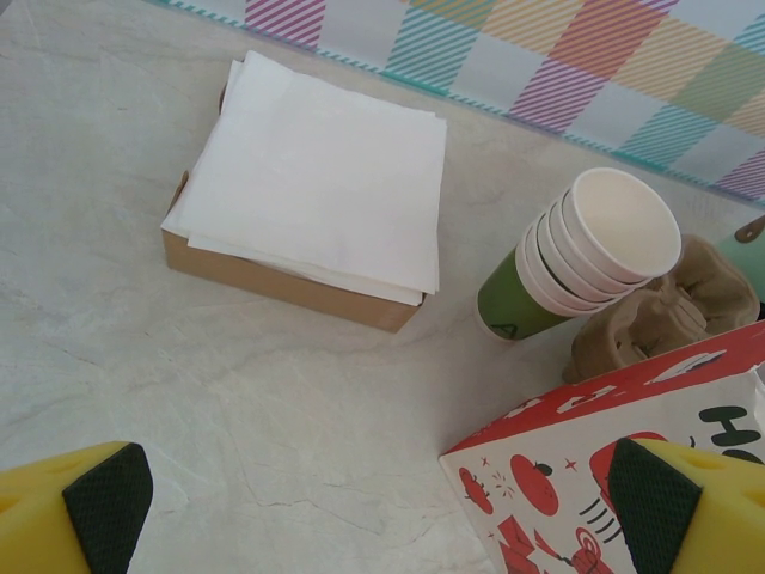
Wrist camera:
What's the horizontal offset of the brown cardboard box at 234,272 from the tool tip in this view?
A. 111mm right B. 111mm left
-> B.
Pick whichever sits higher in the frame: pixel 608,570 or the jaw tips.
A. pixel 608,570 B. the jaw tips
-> B.
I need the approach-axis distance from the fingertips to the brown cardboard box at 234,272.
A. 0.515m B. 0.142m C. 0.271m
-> C.
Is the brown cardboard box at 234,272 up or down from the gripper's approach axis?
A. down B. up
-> A.
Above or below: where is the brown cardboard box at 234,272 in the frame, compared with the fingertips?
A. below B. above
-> B.
